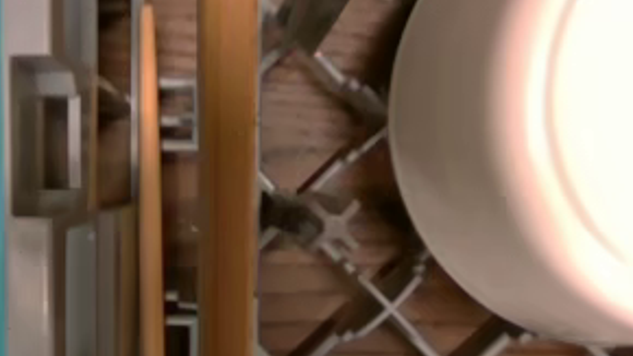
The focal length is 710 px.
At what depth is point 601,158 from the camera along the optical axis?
142mm

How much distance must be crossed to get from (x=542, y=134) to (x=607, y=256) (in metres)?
0.027

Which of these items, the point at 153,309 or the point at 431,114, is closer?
the point at 431,114

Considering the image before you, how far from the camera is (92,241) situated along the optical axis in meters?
0.153

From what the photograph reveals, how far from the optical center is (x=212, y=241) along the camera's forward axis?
82 millimetres

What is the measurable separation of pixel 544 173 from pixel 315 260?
10.2 centimetres

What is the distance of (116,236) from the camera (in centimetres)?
17.4

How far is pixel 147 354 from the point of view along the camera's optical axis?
7.62 inches

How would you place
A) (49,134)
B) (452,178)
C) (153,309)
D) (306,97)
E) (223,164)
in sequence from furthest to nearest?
(306,97), (153,309), (452,178), (49,134), (223,164)

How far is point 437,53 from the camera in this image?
0.163m

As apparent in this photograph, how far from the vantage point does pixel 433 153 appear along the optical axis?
16.3 centimetres

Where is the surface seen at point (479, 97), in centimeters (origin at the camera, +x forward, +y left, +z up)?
(14.7, -3.1, 1.6)

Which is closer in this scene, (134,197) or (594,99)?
(594,99)

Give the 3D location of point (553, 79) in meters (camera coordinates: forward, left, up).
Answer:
(0.140, -0.043, 0.018)

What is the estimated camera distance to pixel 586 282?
0.146m

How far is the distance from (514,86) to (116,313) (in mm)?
107

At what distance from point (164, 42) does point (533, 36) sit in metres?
0.121

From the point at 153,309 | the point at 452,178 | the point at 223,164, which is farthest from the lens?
the point at 153,309

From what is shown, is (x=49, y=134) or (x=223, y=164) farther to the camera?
(x=49, y=134)

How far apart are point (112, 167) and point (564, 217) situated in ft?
0.365

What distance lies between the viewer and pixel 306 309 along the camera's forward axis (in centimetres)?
22.8

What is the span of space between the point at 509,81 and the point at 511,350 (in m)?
0.117

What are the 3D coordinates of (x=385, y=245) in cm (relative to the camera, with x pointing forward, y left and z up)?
(23.0, -2.1, -2.2)
